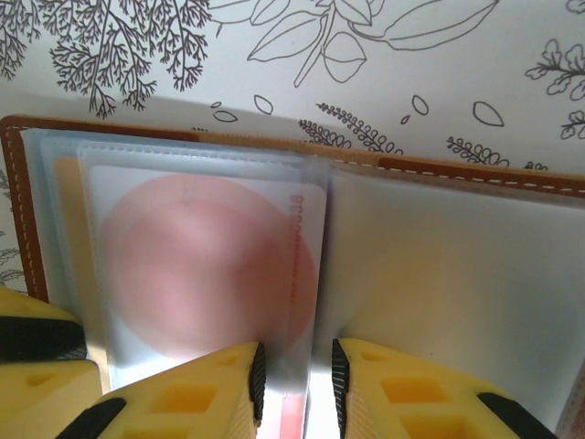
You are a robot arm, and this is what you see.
### camera to point (94, 294) distance pls
9.9 centimeters.

### How far would I have to move to get from point (478, 160) to point (393, 81) in a straight line?
approx 2.4 centimeters

### Tell me how far into the scene point (478, 160) sits, measured from the camera.
Somewhere near 7.4 centimeters.

### Give me the range from the camera to point (534, 261).
It's about 7.5 centimeters away.

